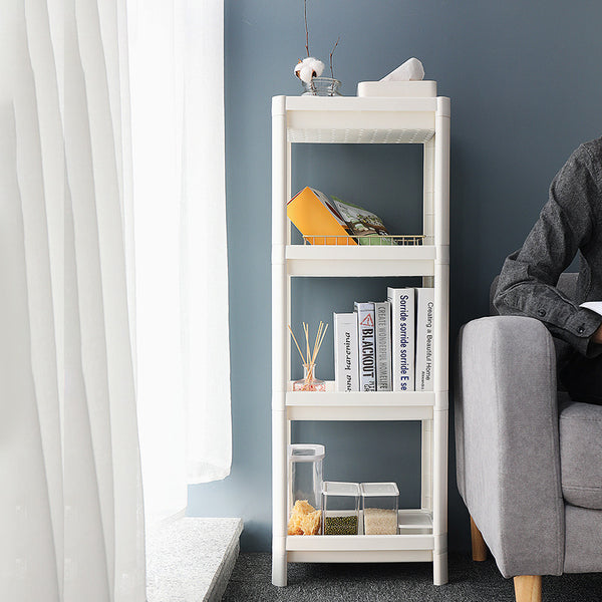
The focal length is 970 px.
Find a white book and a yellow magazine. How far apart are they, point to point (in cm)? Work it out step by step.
White book: at (402, 337), depth: about 198.3 cm
Yellow magazine: at (318, 219), depth: about 201.6 cm
Gap across the image: about 29.9 cm
Depth gap = 201.6 - 198.3 = 3.3 cm
Straight-line distance = sqrt(gap across the image^2 + depth gap^2) = sqrt(29.9^2 + 3.3^2) = 30.1 cm
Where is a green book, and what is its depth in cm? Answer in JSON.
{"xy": [363, 224], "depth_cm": 205.0}
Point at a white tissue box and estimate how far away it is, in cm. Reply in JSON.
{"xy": [397, 88], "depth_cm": 198.5}
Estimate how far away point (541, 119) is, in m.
2.215
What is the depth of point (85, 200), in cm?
123.6
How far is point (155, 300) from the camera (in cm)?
168.8
